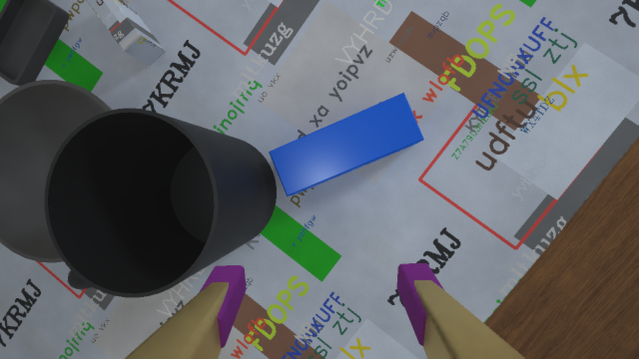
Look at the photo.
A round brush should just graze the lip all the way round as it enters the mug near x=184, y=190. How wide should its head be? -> ~83 millimeters
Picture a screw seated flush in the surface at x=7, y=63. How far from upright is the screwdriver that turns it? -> ~1 deg
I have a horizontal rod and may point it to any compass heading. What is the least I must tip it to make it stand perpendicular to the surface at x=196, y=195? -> ~90 deg
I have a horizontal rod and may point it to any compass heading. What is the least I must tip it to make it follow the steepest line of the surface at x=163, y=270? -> ~90 deg
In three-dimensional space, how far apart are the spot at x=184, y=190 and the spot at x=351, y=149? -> ~137 millimeters
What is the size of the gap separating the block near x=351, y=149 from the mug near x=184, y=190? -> ~10 millimeters
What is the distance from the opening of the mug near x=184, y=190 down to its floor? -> ~96 millimeters
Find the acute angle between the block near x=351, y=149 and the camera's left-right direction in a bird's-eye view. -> ~23 deg
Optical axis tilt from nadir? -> ~7 deg
